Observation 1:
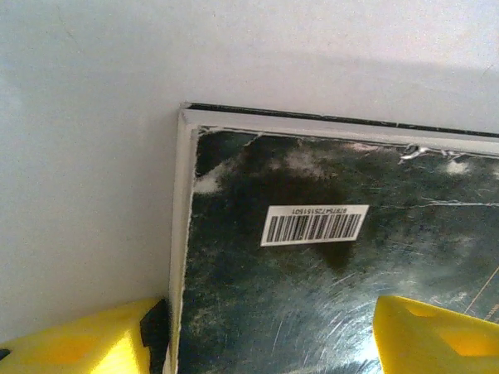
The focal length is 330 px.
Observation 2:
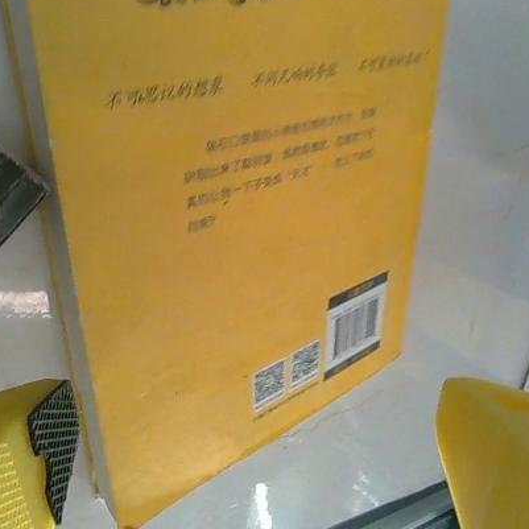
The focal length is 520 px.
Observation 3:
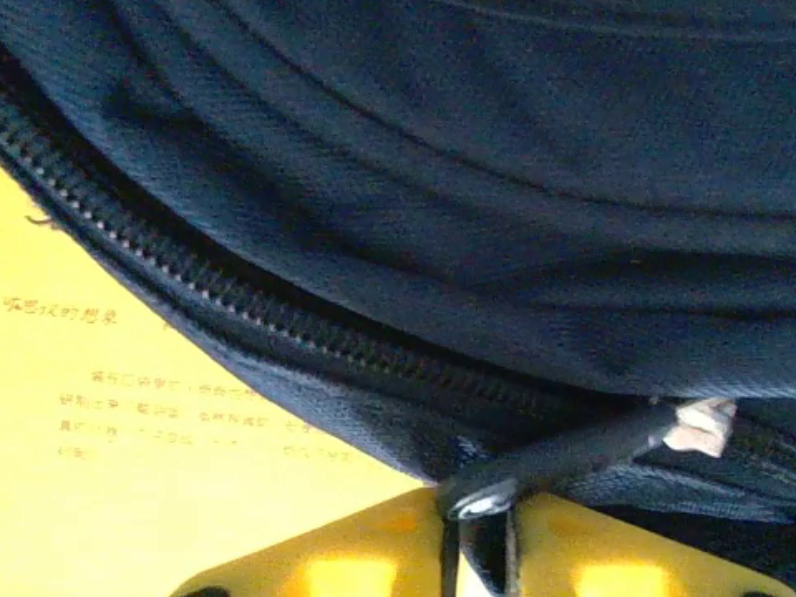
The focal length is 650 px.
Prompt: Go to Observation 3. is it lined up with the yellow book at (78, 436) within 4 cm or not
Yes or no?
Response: No

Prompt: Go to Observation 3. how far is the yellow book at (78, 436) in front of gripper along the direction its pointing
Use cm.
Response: For the fingertips to be even with the yellow book at (78, 436), the arm must advance 5.8 cm.

